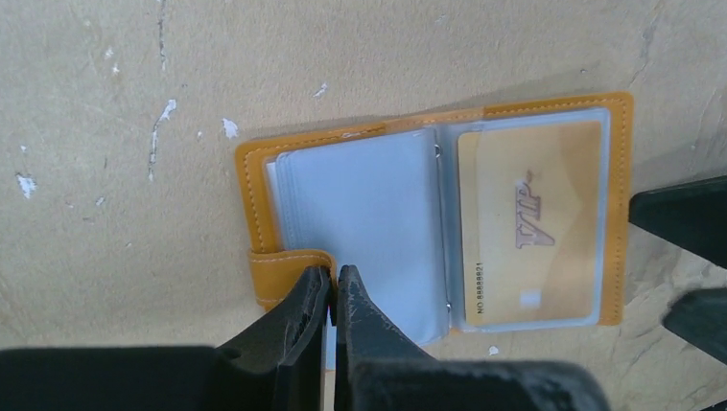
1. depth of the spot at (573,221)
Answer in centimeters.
Approximately 16.8 cm
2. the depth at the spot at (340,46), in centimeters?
Approximately 15.3 cm
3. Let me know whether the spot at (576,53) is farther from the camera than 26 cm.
Nope
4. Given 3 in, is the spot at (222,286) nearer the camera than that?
Nope
